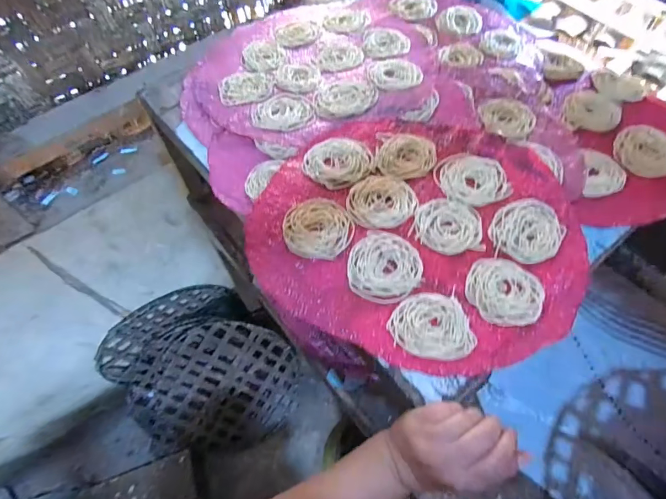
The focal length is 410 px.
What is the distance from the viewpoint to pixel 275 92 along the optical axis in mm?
577

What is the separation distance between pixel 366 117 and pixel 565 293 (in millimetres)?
319

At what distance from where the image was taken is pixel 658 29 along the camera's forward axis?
0.81m

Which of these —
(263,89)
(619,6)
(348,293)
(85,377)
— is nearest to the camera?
(348,293)

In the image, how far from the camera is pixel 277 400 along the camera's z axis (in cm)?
126.5

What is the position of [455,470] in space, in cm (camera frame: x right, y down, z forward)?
(9.8, 17.6, 32.5)

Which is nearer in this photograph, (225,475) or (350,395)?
(350,395)

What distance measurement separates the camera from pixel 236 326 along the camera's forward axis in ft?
4.04

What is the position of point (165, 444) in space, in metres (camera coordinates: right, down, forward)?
(-0.500, 0.582, 1.219)

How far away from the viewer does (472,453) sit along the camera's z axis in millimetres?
326

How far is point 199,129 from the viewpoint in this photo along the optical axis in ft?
1.78

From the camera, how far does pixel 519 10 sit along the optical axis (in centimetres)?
87.9

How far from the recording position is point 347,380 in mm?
603

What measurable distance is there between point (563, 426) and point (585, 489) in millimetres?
77

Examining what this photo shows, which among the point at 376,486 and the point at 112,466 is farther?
the point at 112,466

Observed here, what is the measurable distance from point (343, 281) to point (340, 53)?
1.248ft

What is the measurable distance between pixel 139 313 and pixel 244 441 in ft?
1.65

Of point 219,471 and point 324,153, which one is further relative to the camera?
point 219,471

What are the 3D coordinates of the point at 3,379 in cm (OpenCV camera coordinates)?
(-77.0, 30.3, 95.3)

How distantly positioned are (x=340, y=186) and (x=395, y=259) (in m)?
0.12

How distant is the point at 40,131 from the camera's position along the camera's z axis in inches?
27.98

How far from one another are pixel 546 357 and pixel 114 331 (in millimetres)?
1007

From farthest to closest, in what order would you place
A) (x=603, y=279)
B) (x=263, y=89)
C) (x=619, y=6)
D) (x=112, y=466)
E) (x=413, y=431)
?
(x=112, y=466) > (x=619, y=6) > (x=603, y=279) > (x=263, y=89) > (x=413, y=431)
